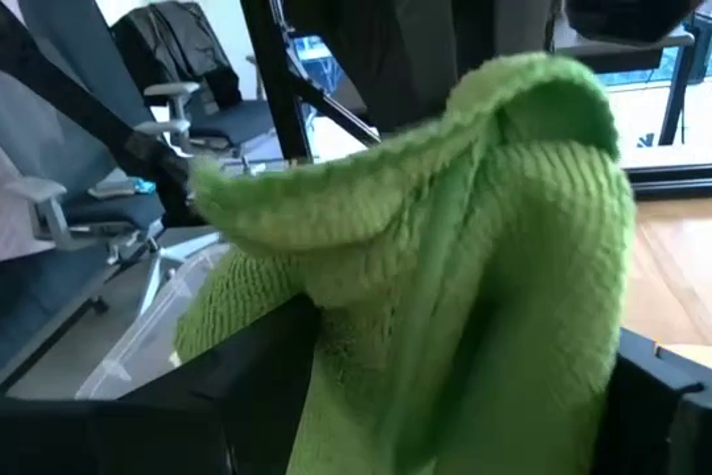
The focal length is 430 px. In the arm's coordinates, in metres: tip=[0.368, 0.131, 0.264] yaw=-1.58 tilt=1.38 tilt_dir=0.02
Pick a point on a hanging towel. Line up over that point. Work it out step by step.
Hanging towel: pixel (484, 264)
Spot straight below the gripper: (426, 311)
Offset right in the picture ≈ 0.011 m
Offset up in the picture ≈ -0.021 m (as if seen from straight overhead; perspective puts the point's pixel above the landing spot)
Picture right, in the arm's axes = (cos(yaw), sin(yaw)) = (cos(-1.58), sin(-1.58)) = (-0.009, -1.000)
Picture up, in the arm's axes = (-sin(yaw), cos(yaw)) = (1.000, -0.009)
Move = offset right × picture right + offset up × picture up = 0.011 × (-0.009, -1.000) + (-0.021) × (1.000, -0.009) = (-0.021, -0.011) m
New position = tip + move = (0.368, 0.131) + (-0.021, -0.011) = (0.347, 0.120) m
Distance to move = √((-0.021)² + (-0.011)²) = 0.024 m
Lined up before the move (within 0.02 m)? 0.024 ≥ 0.02, so no
